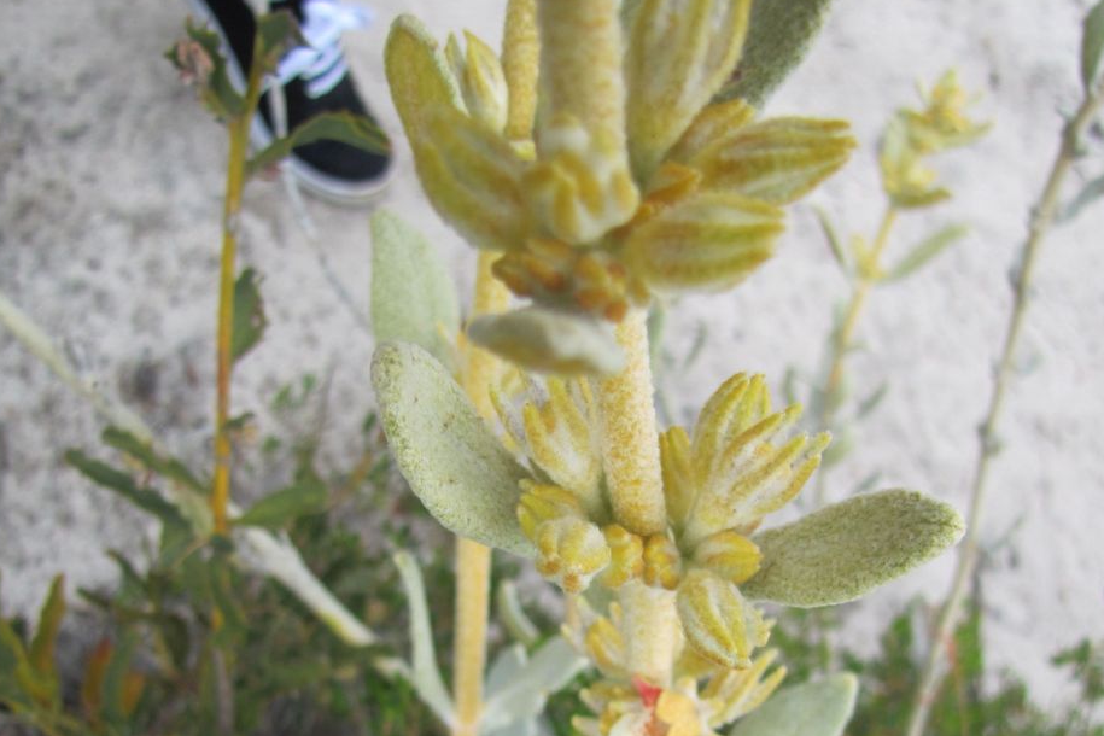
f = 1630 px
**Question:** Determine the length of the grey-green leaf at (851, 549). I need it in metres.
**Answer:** 0.022 meters

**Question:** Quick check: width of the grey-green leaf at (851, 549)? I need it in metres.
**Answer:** 0.009 meters

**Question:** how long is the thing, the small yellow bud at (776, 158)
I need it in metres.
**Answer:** 0.014 meters

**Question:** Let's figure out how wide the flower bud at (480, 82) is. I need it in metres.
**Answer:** 0.005 meters

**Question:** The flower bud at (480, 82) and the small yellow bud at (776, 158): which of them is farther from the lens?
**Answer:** the flower bud

